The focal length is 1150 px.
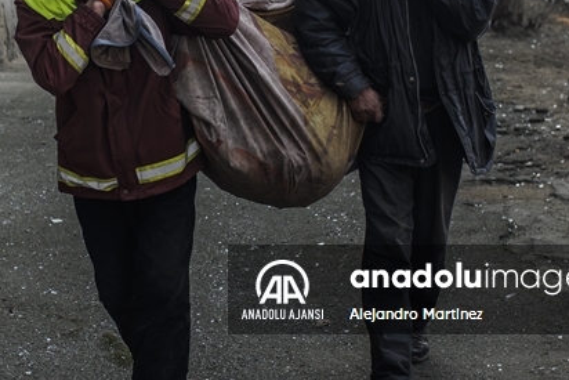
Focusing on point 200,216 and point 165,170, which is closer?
point 165,170

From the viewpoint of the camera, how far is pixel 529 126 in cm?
865

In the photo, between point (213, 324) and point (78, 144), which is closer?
point (78, 144)

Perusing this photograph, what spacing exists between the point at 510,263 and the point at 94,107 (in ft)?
9.17

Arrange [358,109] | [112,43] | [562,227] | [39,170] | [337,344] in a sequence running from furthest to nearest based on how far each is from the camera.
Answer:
[39,170]
[562,227]
[337,344]
[358,109]
[112,43]

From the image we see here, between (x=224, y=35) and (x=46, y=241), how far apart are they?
2663 mm

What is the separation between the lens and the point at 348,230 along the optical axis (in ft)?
19.7

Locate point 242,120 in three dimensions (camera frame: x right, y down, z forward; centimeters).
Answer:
(-12, -20, 337)

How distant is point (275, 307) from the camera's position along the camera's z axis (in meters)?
4.86

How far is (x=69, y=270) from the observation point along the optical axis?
525cm

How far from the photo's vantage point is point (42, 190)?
6.60 m

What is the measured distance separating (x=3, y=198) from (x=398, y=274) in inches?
128

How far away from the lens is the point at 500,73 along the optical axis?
1157 cm

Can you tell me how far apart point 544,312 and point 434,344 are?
0.57 metres

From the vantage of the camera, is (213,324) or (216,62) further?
(213,324)

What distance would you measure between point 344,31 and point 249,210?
265 centimetres

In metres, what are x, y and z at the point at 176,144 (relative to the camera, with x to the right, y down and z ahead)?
(-0.30, -0.13, 3.22)

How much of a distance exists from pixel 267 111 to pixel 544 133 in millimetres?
5243

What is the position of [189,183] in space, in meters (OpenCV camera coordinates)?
(-0.27, -0.02, 3.32)

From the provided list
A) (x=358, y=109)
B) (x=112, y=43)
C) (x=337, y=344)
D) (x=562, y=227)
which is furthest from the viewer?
(x=562, y=227)

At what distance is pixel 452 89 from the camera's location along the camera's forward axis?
3.74 meters

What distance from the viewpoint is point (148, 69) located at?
3173 millimetres

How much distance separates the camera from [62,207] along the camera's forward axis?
622 cm
